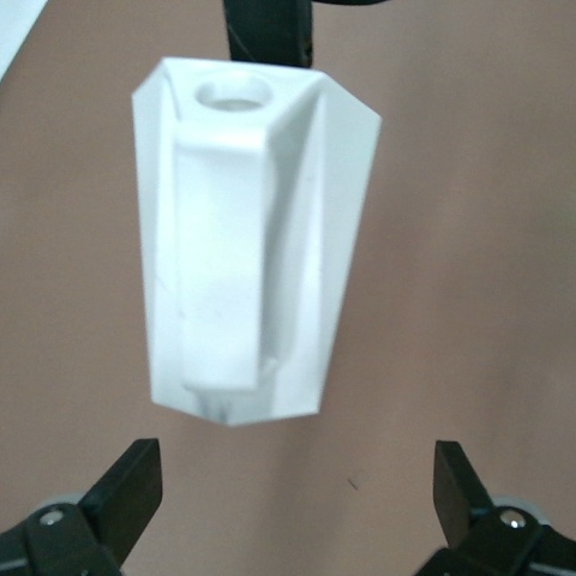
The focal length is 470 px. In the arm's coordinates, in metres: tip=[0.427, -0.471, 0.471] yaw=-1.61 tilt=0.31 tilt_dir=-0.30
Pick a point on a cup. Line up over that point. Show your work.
Cup: at (255, 240)
Spot straight below the gripper: (291, 414)
Offset right in the image ≈ -0.013 m
Offset up in the image ≈ 0.070 m
Image right, in the arm's axes = (cos(yaw), sin(yaw)) = (cos(-1.61), sin(-1.61)) = (-0.039, -0.999)
Image up, in the arm's axes = (-sin(yaw), cos(yaw)) = (0.999, -0.039)
Move = offset right × image right + offset up × image up = -0.013 × (-0.039, -0.999) + 0.070 × (0.999, -0.039) = (0.070, 0.010) m
New position = tip + move = (0.427, -0.471) + (0.070, 0.010) = (0.497, -0.461) m
Length of the move = √(0.070² + 0.010²) = 0.071 m
Lined up already (within 0.02 m)? 0.071 ≥ 0.02, so no
